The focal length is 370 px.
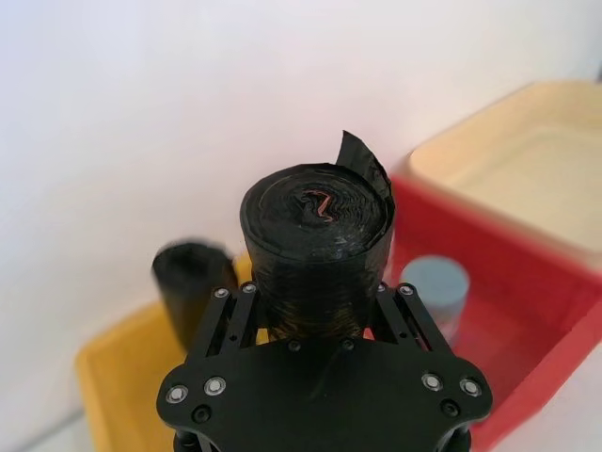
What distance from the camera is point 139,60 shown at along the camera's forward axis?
23.6 centimetres

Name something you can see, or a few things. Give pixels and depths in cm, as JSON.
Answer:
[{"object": "garbage bag", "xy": [316, 235], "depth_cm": 11.6}]

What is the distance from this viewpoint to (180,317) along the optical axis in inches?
8.62

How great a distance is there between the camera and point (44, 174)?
0.746ft

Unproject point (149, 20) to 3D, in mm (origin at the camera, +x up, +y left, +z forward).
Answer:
(129, 94, 229)

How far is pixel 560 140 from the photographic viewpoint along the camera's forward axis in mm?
571

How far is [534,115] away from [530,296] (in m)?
0.379

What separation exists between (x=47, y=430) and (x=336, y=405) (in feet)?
1.056

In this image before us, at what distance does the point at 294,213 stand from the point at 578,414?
30.7cm

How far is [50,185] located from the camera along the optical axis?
231 millimetres

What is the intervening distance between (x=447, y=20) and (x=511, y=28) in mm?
141

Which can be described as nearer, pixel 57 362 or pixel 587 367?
pixel 57 362

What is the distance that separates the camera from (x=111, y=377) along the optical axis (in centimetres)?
28.7

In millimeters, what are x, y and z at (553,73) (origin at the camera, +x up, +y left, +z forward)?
(251, -416, 601)

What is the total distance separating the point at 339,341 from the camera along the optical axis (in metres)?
0.121

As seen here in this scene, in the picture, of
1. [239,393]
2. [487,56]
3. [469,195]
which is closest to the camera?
[239,393]

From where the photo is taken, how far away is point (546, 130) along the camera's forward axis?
23.17 inches

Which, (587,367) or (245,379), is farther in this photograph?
(587,367)
